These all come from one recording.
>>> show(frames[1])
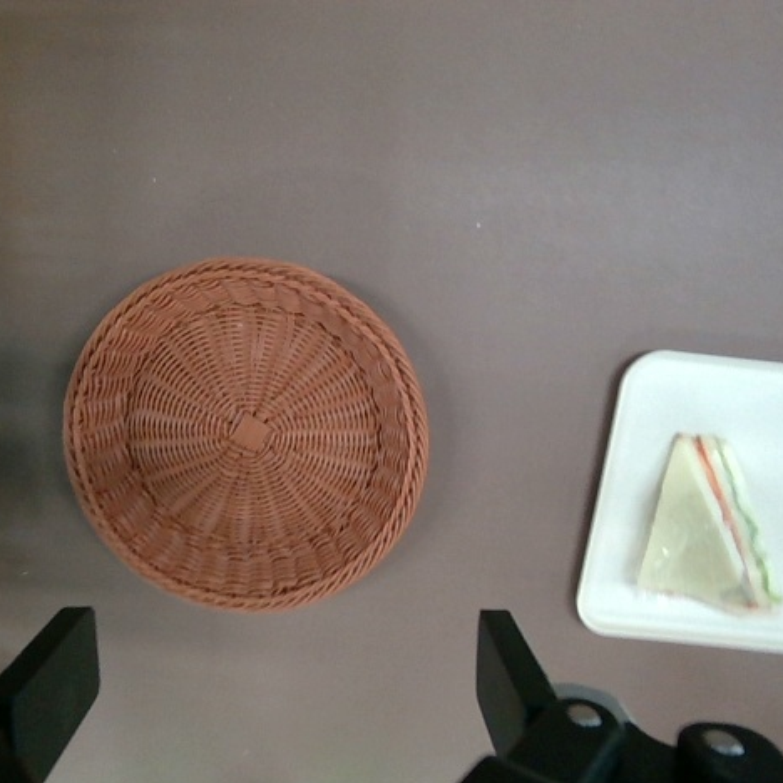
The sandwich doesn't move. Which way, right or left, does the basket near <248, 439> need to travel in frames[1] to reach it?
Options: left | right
right
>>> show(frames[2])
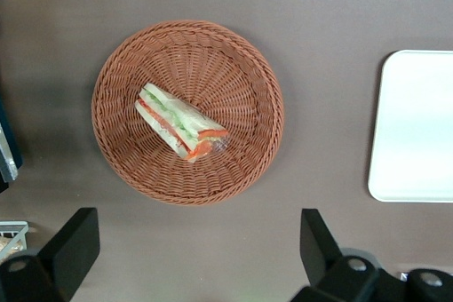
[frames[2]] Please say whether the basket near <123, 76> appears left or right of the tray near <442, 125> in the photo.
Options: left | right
left
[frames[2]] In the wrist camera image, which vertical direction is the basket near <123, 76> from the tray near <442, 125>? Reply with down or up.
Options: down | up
up
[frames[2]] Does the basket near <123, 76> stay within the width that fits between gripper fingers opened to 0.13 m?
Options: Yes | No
No
